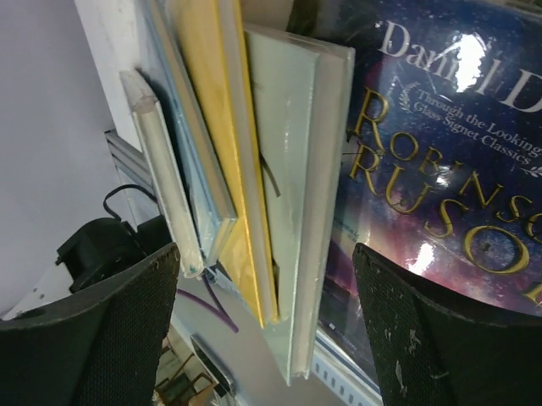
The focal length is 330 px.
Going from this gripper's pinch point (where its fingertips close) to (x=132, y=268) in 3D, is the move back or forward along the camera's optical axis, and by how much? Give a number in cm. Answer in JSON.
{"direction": "back", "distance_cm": 3.5}

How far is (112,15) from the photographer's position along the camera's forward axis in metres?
0.381

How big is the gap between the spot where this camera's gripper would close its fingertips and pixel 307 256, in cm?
3.0

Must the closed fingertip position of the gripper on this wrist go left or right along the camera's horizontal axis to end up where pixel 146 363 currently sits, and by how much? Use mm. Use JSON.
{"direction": "left", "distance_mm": 39}

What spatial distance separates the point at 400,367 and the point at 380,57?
10.8 centimetres

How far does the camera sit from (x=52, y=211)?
0.626m

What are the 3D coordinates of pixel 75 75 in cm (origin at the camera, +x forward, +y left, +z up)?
(56.2, 33.2, 22.0)

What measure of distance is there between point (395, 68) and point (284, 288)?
128mm

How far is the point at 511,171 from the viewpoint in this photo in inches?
4.22

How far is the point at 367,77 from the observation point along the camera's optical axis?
5.20 inches

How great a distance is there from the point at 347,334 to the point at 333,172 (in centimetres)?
13.1

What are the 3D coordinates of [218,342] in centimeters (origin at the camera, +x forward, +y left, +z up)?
(62.6, 9.6, -26.3)

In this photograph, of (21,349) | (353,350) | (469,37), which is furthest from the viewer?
(353,350)

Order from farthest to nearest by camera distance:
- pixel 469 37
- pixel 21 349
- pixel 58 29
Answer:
pixel 58 29
pixel 469 37
pixel 21 349

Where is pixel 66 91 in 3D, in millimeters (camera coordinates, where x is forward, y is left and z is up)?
(562, 348, 192)

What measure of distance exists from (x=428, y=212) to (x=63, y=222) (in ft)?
2.286

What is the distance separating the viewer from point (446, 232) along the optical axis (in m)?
0.134

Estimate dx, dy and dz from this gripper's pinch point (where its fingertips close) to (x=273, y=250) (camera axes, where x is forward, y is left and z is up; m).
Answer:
(0.043, -0.005, -0.006)

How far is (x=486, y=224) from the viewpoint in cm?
12.0

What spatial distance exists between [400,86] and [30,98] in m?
0.612

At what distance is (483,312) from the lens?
2.87 inches

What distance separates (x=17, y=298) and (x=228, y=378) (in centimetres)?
44.7

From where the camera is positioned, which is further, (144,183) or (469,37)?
(144,183)

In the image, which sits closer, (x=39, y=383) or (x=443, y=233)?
(x=39, y=383)

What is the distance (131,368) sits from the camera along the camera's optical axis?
0.320ft

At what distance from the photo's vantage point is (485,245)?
12.4 centimetres

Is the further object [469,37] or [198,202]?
[198,202]
